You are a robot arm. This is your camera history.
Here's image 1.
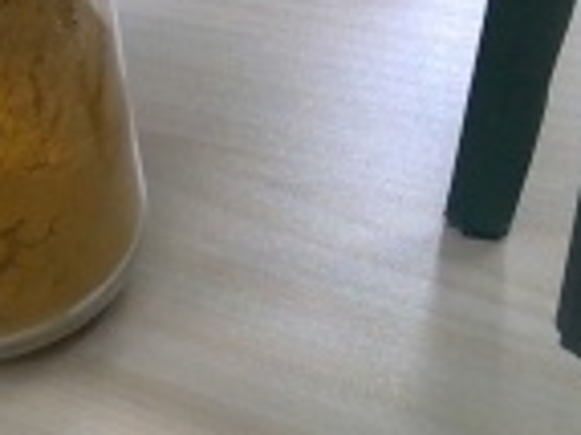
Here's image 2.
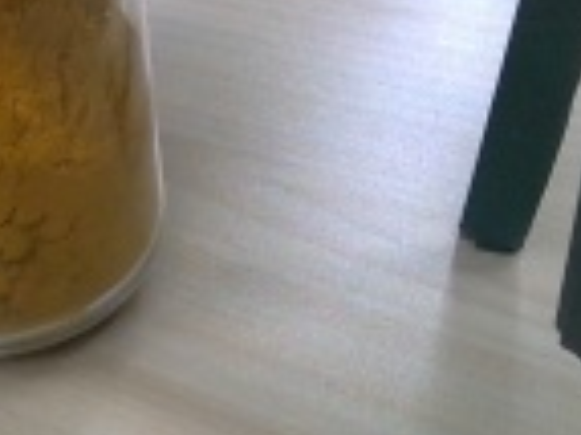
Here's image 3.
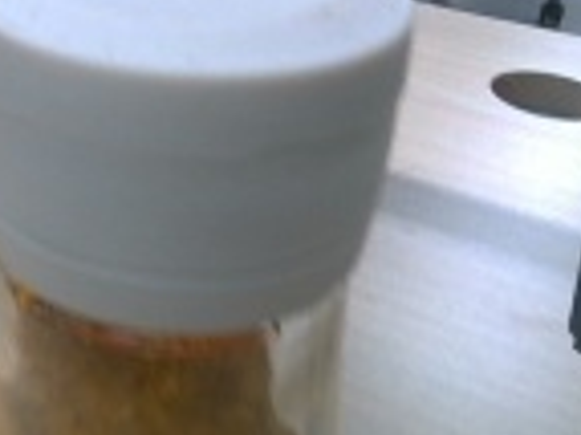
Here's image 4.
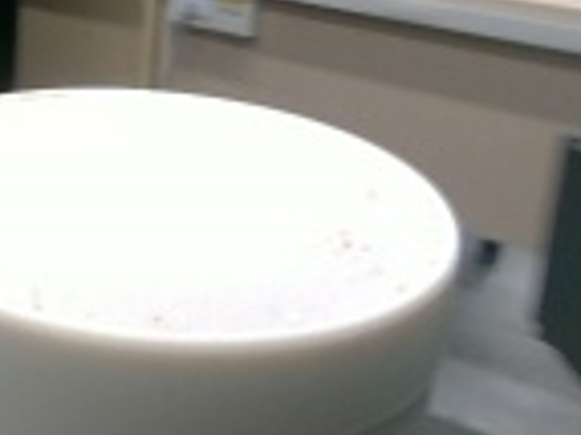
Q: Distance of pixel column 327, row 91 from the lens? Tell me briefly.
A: 155.5 centimeters, roughly.
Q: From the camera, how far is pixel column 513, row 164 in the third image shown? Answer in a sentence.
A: It's roughly 32.6 centimeters from the lens.
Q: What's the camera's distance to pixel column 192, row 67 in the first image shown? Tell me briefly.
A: Roughly 22.9 centimeters.
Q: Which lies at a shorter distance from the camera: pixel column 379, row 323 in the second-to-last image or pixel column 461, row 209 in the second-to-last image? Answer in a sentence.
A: The closer one is pixel column 379, row 323 in the second-to-last image.
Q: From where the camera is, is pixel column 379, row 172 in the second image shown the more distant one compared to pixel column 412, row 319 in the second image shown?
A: yep
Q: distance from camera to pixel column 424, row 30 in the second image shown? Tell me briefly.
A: About 25.7 centimeters.
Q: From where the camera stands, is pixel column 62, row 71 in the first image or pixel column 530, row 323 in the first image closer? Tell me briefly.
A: Should be pixel column 62, row 71 in the first image.
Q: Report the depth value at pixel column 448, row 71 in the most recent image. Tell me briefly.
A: Somewhere near 145.7 centimeters.
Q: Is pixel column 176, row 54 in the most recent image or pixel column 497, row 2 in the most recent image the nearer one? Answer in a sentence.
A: I'd say pixel column 497, row 2 in the most recent image.
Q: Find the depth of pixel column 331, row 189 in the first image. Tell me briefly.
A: Somewhere near 19.7 centimeters.
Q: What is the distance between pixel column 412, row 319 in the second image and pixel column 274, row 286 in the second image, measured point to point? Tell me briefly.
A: Approximately 2.5 centimeters.
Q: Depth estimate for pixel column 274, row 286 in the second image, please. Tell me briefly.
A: Depth: 17.5 centimeters.
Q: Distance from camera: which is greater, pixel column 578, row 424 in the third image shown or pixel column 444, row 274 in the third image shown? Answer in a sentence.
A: It's pixel column 444, row 274 in the third image shown.
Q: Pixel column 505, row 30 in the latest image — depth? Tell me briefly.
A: Around 139.3 centimeters.
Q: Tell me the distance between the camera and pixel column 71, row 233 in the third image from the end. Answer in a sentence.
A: That's 14.0 centimeters.
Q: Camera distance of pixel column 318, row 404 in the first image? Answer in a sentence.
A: The depth is 15.4 centimeters.
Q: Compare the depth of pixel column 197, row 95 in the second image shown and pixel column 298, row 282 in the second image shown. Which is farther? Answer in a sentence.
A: Pixel column 197, row 95 in the second image shown is farther.
